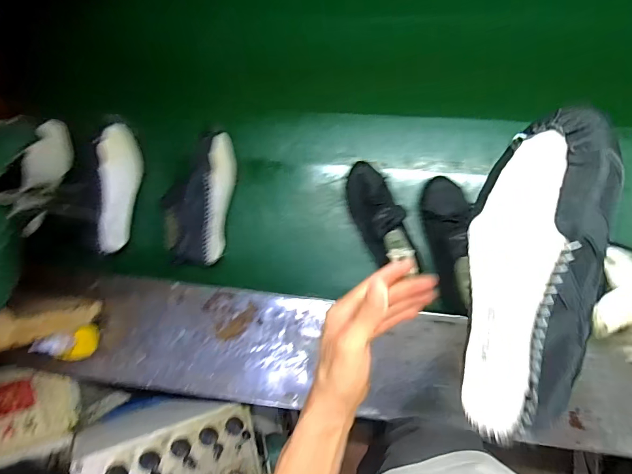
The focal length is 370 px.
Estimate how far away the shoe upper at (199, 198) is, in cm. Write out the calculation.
Endpoints: (209, 131), (187, 263)
True size ≈ 26.9 cm
Apparent size = √((209 - 187)² + (263 - 131)²) = 134 px
Depth = focal length × true size / apparent size = 370 × 26.9 / 134 = 74.3 cm
